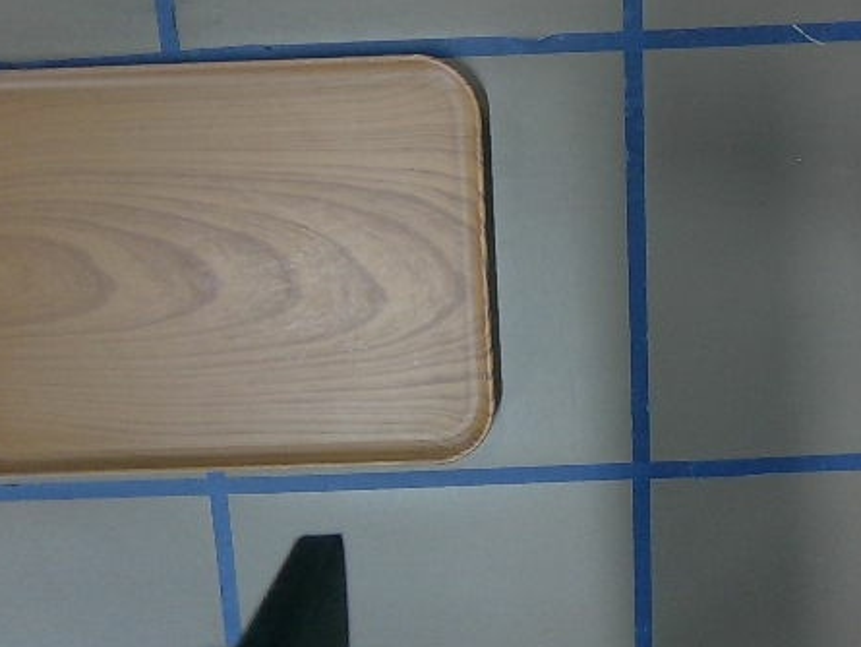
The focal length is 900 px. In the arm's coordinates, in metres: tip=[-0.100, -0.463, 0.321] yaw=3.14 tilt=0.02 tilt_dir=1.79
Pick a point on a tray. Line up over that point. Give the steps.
Tray: pixel (211, 260)
Going straight down, the gripper lands at: (568, 258)
Gap right in the picture ≈ -0.195 m
Gap up in the picture ≈ 0.005 m
Picture right, in the arm's axes = (cos(yaw), sin(yaw)) = (cos(3.14), sin(3.14)) = (-1.000, 0.002)
Picture up, in the arm's axes = (-sin(yaw), cos(yaw)) = (-0.002, -1.000)
Move = gap right * picture right + gap up * picture up = -0.195 * (-1.000, 0.002) + 0.005 * (-0.002, -1.000) = (0.195, -0.005) m
Target = tip + move = (-0.100, -0.463) + (0.195, -0.005) = (0.095, -0.468) m
Length of the move = sqrt(0.195^2 + (-0.005)^2) = 0.195 m
Lined up to begin with (within 0.02 m)? 0.195 >= 0.02, so no
